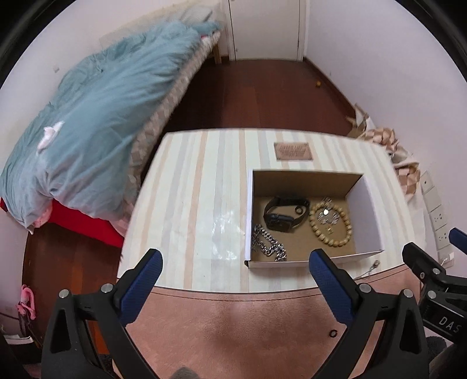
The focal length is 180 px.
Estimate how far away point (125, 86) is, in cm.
34.2
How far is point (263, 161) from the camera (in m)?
0.33
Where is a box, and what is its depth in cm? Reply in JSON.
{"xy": [347, 191], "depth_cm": 26.0}
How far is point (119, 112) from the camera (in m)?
0.30
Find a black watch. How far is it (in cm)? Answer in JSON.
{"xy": [281, 223], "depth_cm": 24.2}
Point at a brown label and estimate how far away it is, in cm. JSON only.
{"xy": [286, 150], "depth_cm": 34.0}
